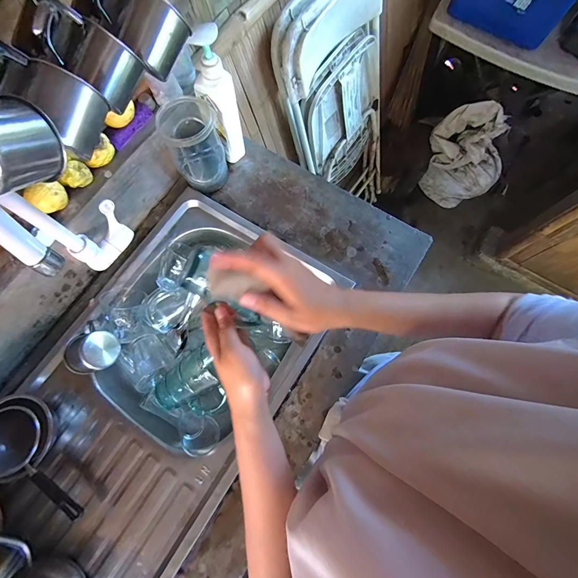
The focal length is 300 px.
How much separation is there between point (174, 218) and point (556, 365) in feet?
2.032

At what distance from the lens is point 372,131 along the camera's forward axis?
1.204 metres

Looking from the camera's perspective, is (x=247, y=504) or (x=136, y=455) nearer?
(x=247, y=504)

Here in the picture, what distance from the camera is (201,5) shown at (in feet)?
1.931

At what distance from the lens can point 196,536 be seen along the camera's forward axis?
0.465 m

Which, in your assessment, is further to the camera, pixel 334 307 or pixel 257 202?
pixel 257 202

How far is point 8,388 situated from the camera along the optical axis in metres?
0.545

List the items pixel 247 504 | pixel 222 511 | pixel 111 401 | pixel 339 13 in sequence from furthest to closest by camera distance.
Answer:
1. pixel 339 13
2. pixel 111 401
3. pixel 222 511
4. pixel 247 504

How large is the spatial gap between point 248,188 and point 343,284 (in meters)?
0.286

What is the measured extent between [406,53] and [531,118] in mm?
786

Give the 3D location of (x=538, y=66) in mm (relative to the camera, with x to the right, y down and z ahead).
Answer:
(865, -772, 1055)

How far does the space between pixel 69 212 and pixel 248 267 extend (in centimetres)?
40.5

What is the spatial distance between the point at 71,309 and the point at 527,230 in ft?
5.044

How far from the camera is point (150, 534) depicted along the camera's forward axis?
0.472 meters

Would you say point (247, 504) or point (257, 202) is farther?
point (257, 202)

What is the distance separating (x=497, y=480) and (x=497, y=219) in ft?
5.493

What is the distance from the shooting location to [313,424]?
1.656 ft

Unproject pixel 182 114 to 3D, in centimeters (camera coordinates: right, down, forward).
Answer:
(-19.9, -32.6, 55.8)

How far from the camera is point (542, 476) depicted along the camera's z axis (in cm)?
14.9

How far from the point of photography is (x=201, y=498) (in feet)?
1.580

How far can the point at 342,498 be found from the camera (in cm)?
21.4

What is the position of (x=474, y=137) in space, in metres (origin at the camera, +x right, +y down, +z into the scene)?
(0.821, -0.675, 1.350)

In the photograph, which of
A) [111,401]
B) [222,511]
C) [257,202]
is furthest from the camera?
[257,202]
